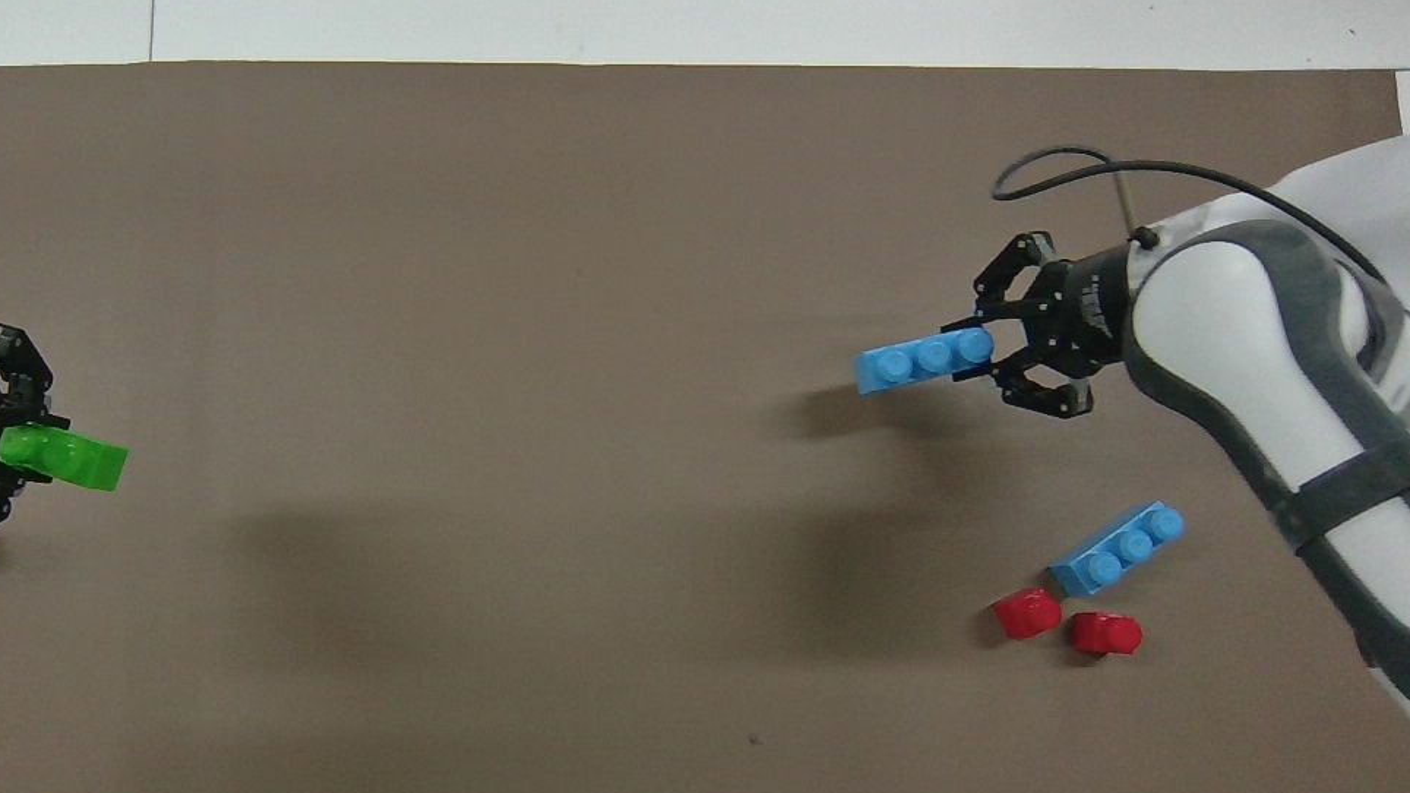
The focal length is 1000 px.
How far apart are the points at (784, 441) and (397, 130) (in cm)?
44.0
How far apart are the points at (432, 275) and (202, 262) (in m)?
0.20
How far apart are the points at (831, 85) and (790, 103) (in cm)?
3.9
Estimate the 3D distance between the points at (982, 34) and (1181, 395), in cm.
56.4
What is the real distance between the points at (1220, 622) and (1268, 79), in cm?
48.7
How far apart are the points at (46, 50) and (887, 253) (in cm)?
77.7
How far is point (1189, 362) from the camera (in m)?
0.48
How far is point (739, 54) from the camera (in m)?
0.90
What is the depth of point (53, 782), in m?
0.82
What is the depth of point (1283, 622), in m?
0.84
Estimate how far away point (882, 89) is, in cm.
89.6
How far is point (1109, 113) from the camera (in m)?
0.89
